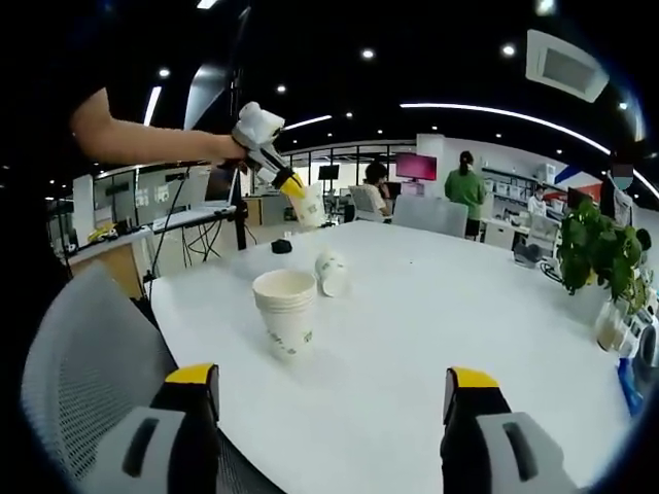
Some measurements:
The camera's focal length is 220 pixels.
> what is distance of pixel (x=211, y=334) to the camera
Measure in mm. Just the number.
294
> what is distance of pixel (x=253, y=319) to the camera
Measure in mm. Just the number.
343
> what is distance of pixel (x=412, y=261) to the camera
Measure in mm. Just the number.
630
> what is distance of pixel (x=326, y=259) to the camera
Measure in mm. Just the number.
446
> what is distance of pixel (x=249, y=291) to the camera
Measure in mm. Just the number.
438
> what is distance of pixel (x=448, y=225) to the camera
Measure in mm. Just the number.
1034
